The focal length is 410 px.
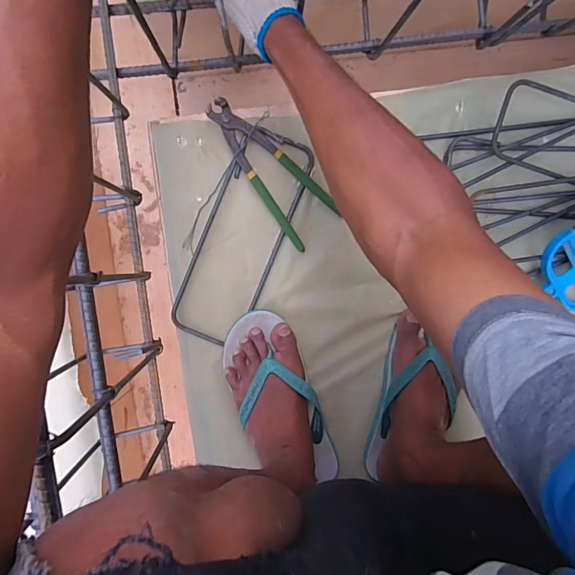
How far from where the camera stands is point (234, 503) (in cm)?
22.6

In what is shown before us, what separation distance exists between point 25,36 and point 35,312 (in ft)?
0.415

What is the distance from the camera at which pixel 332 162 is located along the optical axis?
362mm

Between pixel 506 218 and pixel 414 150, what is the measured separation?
12.40 inches

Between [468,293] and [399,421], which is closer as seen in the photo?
[468,293]

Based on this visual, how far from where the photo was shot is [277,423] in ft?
1.763

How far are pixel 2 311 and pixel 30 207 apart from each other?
0.165 feet

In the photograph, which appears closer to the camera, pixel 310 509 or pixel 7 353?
pixel 7 353

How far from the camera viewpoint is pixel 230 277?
57.7 cm

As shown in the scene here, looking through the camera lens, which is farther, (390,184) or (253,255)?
(253,255)

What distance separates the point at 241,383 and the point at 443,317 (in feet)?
1.205

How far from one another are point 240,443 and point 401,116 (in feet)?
1.648

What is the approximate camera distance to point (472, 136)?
551mm

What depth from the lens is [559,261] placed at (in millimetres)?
557

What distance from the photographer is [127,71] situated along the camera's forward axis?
1.669 feet

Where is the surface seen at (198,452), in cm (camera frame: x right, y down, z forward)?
(-12.8, 23.6, 59.1)

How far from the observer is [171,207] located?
0.567 m

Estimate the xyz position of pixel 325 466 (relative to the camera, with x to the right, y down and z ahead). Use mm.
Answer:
(54, 255, 587)

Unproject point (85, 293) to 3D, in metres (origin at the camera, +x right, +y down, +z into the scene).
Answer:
(-0.174, 0.005, 0.355)

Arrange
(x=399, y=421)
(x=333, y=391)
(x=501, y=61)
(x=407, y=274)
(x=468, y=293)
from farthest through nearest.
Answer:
(x=501, y=61) → (x=333, y=391) → (x=399, y=421) → (x=407, y=274) → (x=468, y=293)

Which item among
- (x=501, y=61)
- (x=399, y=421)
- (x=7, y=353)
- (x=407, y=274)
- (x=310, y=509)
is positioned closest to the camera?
(x=7, y=353)

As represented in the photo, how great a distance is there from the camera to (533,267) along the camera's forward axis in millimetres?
571

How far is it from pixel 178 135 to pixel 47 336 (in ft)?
1.352
